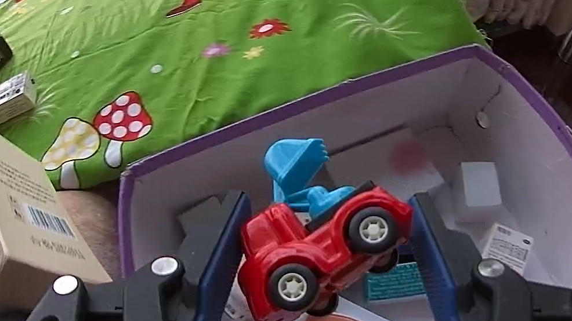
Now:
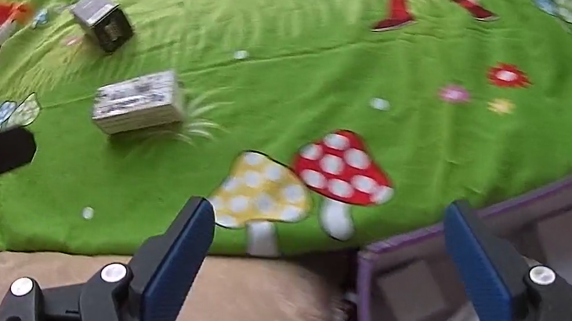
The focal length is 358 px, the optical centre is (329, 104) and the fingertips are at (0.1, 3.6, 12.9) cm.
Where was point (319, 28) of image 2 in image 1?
[130, 24]
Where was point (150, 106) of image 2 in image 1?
[10, 98]
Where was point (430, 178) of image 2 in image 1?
[182, 115]
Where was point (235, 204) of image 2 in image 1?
[56, 154]
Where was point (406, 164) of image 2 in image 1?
[165, 107]
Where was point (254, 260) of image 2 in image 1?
[64, 191]
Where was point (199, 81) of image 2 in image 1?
[47, 79]
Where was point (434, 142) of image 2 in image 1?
[189, 88]
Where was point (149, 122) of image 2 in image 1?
[13, 112]
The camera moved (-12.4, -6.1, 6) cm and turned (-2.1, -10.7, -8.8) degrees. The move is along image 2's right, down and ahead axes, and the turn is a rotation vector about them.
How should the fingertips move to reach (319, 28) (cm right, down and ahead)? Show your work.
Same point in image 1: (130, 24)
Lens distortion: too large to triangulate
Depth by eye ≈ 30.3 cm
Right of the camera ≈ -0.9 cm
Down from the camera ≈ -6.6 cm
Offset = (right, down, depth) - fingertips = (-0.9, -6.6, 30.3) - (0.1, 3.6, 12.9) = (-1.0, -10.2, 17.4) cm
If I closed now, would that point be between the fingertips? no
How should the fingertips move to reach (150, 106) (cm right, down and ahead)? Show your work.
Same point in image 1: (10, 98)
Lens distortion: too large to triangulate
Depth by eye ≈ 23.2 cm
Right of the camera ≈ -12.8 cm
Down from the camera ≈ 0.1 cm
Offset = (right, down, depth) - fingertips = (-12.8, 0.1, 23.2) - (0.1, 3.6, 12.9) = (-12.9, -3.5, 10.3) cm
If I closed now, would that point be between the fingertips? no
